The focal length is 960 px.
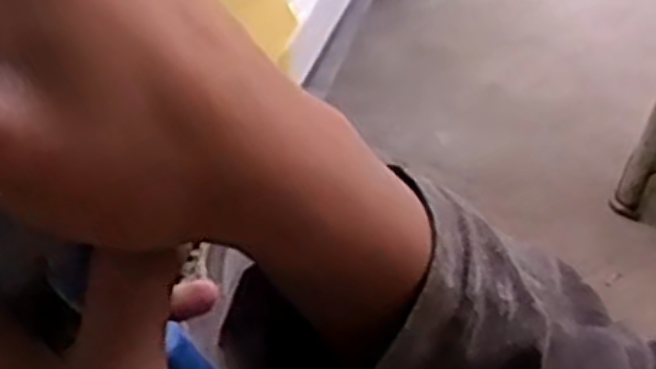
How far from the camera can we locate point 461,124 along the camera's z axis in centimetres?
211.9

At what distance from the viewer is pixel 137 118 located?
218 mm

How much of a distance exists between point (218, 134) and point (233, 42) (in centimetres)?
2.7

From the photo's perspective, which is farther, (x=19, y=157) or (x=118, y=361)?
(x=118, y=361)

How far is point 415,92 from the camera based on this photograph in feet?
7.099

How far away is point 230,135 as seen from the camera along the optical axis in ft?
0.753

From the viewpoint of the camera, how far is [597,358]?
1.092 feet

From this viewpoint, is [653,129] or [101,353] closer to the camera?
[101,353]

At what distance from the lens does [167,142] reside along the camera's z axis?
221 mm

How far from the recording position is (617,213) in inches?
68.69

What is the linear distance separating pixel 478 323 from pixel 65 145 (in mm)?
134

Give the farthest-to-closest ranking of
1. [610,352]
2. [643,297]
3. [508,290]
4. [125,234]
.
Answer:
[643,297] > [610,352] > [508,290] > [125,234]

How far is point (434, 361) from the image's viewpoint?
280mm

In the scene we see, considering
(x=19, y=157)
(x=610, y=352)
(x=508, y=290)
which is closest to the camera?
(x=19, y=157)

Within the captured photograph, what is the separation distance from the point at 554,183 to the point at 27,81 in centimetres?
189.1

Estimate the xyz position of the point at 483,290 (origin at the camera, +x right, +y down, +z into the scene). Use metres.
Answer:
(0.047, 0.032, 0.287)

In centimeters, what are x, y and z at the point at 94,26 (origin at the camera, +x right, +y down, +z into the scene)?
(-5.1, -3.5, 21.8)

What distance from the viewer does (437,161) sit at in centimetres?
213.7

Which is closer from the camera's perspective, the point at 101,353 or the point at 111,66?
the point at 111,66

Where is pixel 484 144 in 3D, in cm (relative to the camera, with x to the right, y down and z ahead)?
(34.5, -8.9, 209.4)

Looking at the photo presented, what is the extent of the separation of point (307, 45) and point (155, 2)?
1185mm
